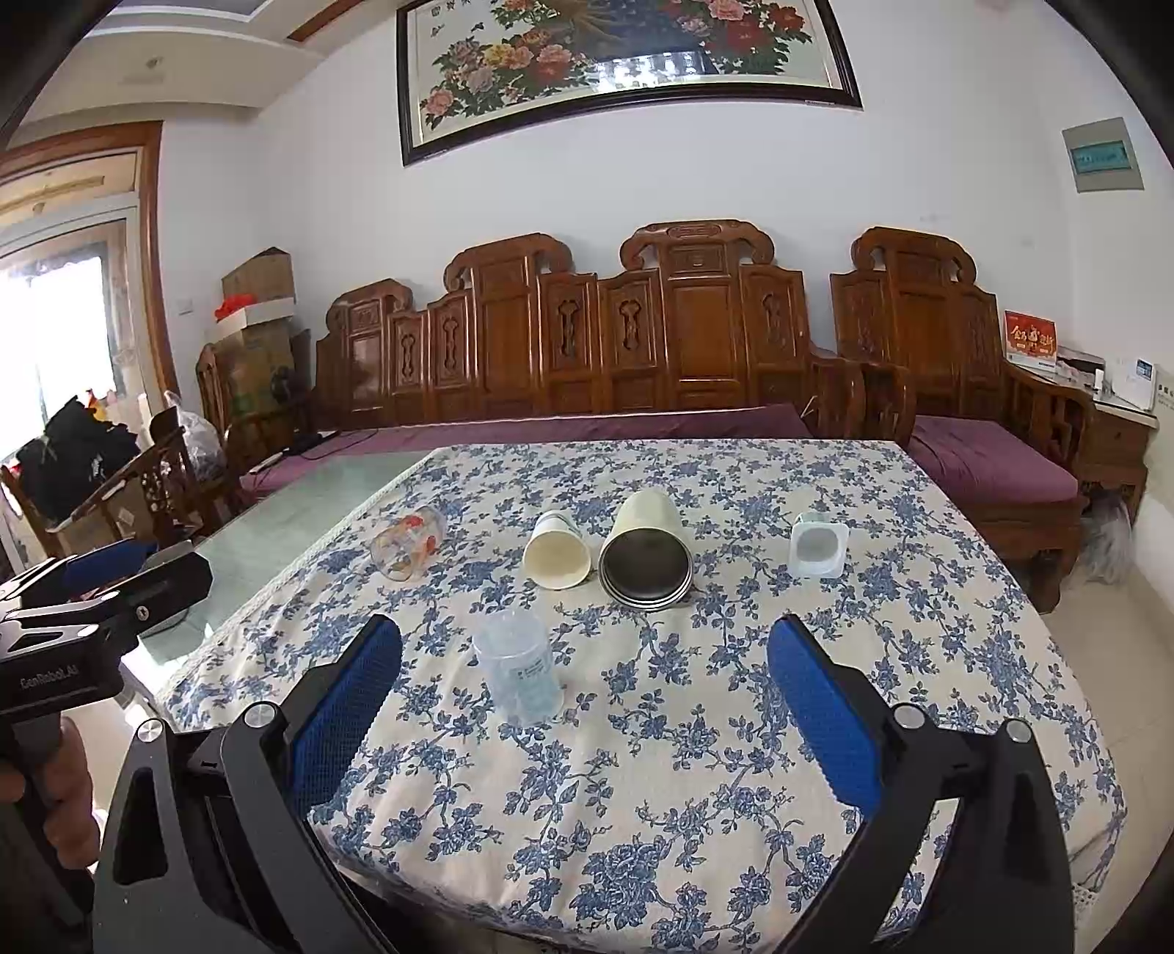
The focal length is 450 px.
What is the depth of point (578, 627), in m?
0.427
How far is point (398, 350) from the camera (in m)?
1.734
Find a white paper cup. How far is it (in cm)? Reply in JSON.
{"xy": [556, 558], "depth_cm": 48.0}
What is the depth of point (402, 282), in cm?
168.2
